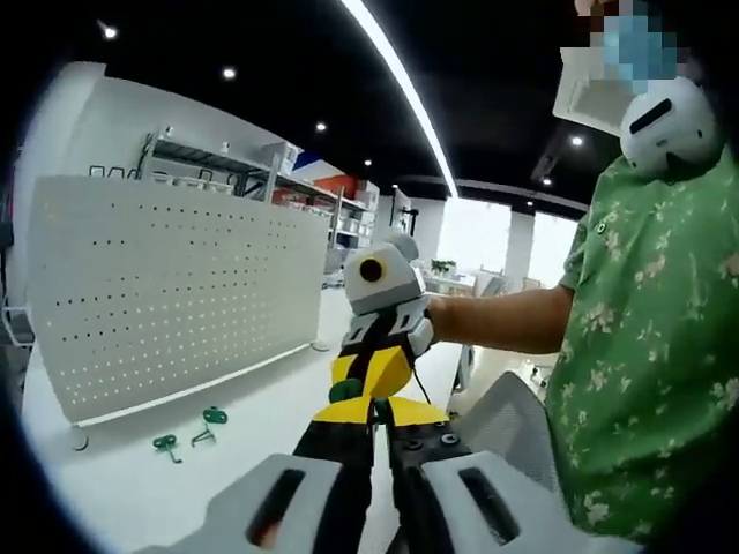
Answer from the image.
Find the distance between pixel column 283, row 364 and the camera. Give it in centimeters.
55.1 cm, roughly.
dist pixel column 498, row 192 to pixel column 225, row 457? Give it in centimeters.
That's roughly 623.7 cm.
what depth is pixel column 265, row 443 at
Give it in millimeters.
It's 287 mm away.
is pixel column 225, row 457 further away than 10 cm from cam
yep
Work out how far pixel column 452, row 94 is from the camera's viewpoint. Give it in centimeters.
The depth is 213.5 cm.
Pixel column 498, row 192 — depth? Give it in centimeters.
Maybe 504.4 cm.
